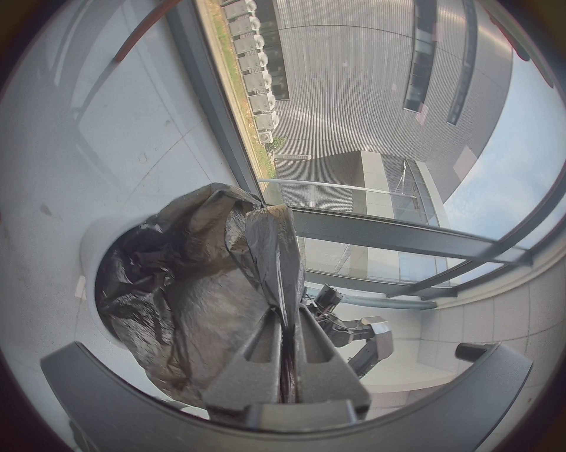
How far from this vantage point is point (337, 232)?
847mm

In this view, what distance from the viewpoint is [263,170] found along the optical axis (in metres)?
0.759

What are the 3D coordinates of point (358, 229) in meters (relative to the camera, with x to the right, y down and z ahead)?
(0.442, 0.020, 0.833)

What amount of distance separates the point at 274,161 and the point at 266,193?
0.748 ft

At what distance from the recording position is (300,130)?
22.56 inches

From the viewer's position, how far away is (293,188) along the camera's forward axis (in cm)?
87.1

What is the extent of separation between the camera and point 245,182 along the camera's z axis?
731 mm

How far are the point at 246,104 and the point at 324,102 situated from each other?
0.967 feet

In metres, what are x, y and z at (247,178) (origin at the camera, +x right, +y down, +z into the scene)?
(-0.176, -0.238, 0.731)

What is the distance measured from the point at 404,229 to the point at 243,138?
1.014 m

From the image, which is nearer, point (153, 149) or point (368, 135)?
point (153, 149)

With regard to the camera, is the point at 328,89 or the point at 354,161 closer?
the point at 328,89

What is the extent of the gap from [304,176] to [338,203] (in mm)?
286

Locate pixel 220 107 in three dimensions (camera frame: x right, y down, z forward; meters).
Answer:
(-0.221, -0.425, 0.441)

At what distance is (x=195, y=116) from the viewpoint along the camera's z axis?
0.400 meters

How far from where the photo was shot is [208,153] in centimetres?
50.8

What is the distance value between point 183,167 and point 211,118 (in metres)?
0.212

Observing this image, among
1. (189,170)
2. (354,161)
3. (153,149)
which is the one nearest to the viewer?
(153,149)

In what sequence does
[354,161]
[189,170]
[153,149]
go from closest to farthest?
[153,149]
[189,170]
[354,161]

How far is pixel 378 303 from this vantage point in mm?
2393

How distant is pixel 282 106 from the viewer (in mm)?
490

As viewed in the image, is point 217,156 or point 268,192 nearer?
point 217,156

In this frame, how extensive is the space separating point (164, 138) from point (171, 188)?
148mm
